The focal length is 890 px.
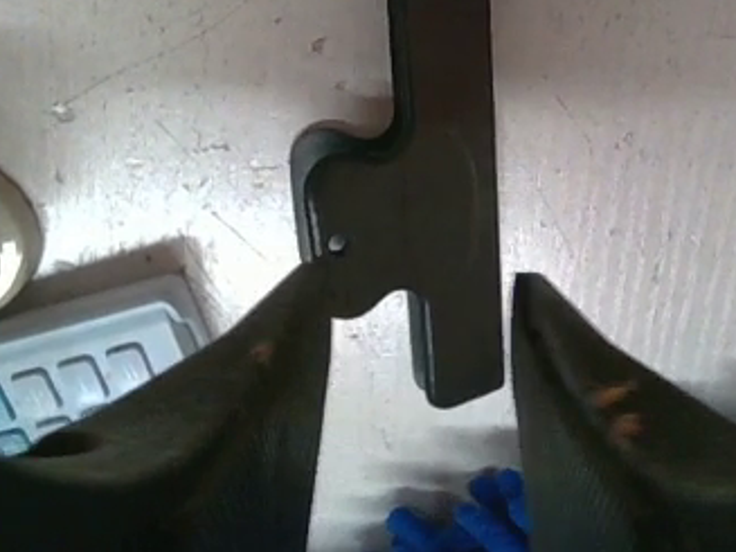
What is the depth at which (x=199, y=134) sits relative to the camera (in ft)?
0.620

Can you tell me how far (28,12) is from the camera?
177mm

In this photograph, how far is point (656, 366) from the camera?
21.9 cm

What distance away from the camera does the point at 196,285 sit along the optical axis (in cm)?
20.6

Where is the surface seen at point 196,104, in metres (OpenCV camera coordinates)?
(-0.035, -0.036, 0.186)

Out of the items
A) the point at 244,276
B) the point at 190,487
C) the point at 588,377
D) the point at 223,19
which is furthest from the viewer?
the point at 244,276

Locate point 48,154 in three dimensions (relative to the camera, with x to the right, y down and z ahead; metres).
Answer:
(-0.067, -0.026, 0.190)

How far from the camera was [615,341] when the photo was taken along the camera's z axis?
21.5 centimetres

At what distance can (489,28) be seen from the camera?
0.177 metres

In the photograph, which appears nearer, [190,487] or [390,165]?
[190,487]

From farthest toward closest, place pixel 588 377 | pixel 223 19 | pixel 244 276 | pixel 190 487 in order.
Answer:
pixel 244 276 > pixel 223 19 > pixel 588 377 > pixel 190 487

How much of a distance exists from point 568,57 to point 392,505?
0.401 feet

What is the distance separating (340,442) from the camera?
22.6 centimetres

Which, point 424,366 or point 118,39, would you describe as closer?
point 118,39

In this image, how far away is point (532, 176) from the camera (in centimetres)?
19.5

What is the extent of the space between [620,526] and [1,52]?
6.24 inches

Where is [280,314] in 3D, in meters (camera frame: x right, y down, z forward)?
(-0.011, 0.005, 0.120)

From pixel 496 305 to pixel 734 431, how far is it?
0.405 ft

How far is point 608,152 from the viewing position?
0.632ft

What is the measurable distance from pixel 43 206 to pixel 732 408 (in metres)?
0.172

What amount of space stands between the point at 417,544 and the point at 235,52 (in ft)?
0.409

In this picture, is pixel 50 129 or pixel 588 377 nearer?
pixel 588 377

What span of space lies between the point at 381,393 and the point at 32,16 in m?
0.114
